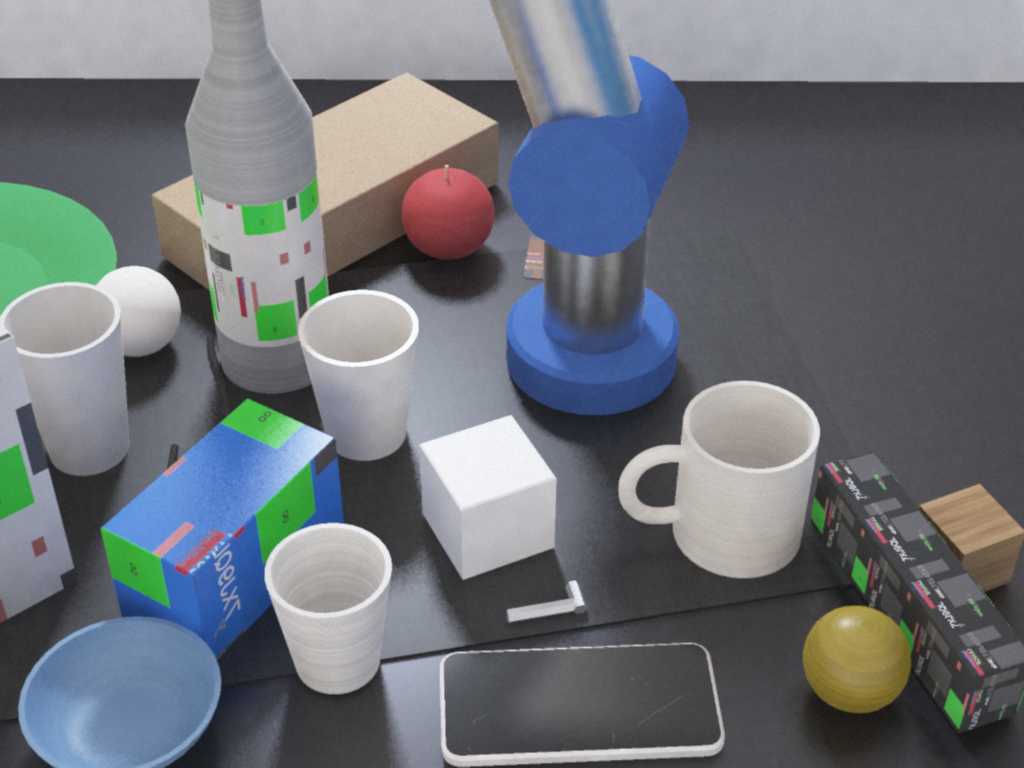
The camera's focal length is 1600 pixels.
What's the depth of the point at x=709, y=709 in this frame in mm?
861 mm
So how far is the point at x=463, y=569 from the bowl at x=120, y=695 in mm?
203 mm
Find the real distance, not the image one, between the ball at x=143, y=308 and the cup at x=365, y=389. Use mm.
184 mm
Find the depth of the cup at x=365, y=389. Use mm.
964 mm
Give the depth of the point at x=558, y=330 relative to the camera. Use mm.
1038 mm
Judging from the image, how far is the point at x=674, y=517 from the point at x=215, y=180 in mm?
338 mm
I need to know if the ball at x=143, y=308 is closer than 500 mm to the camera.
No
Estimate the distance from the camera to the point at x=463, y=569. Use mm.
931 mm
